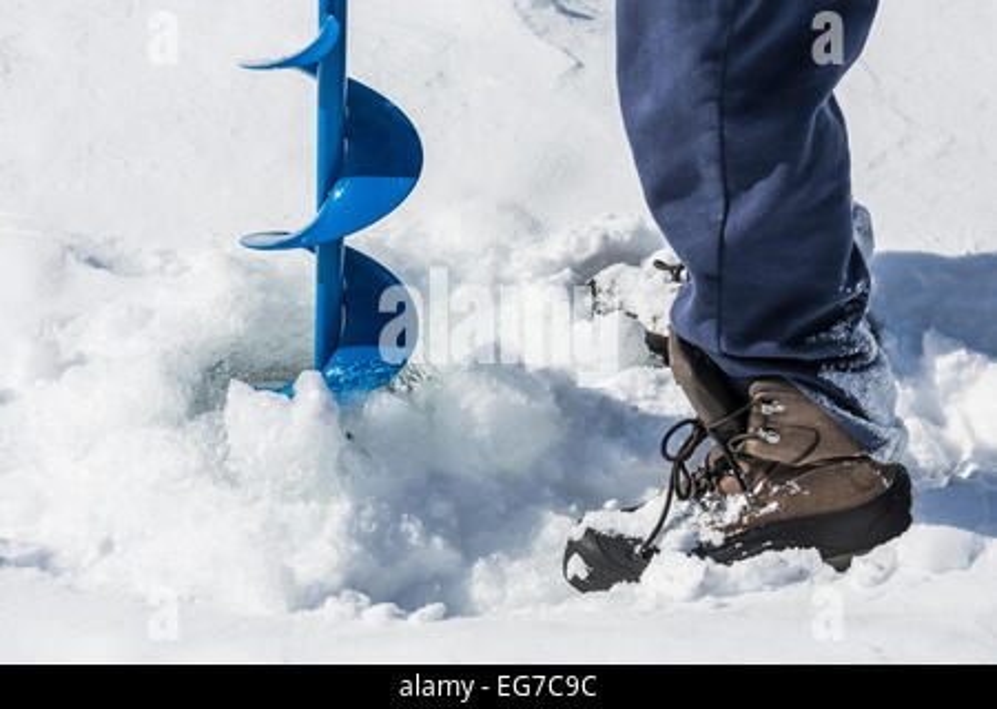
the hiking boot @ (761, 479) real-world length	0.29 metres
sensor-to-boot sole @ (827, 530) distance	1.41 metres
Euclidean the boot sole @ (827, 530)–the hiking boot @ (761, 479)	0.07 metres
